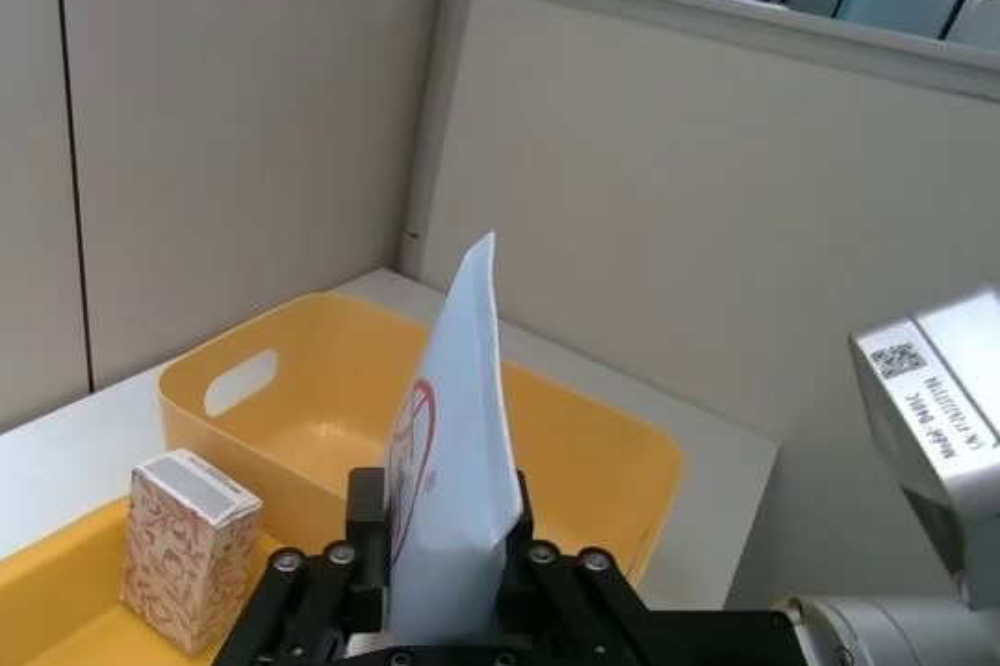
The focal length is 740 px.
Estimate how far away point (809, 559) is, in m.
0.764
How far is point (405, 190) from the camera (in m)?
0.886
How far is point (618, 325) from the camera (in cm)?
79.4
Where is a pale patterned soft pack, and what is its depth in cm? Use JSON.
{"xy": [193, 518], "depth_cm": 37.1}
